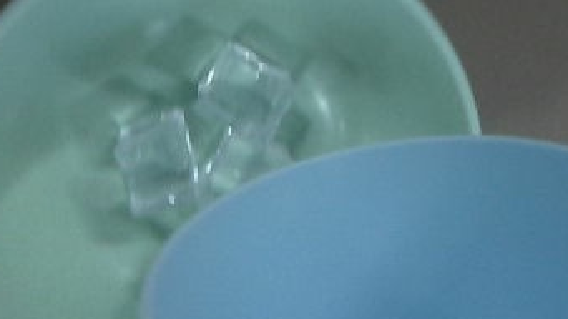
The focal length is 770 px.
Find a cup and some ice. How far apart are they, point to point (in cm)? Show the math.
Cup: at (462, 293), depth ≈ 16.2 cm
Ice: at (151, 152), depth ≈ 22.3 cm
Offset across the image ≈ 8.6 cm
Depth offset = 22.3 - 16.2 = 6.1 cm
Total distance = √(offset across the image² + depth offset²) = √(8.6² + 6.1²) = 10.5 cm
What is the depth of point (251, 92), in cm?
22.7
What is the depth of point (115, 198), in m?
0.22
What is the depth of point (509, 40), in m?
0.25
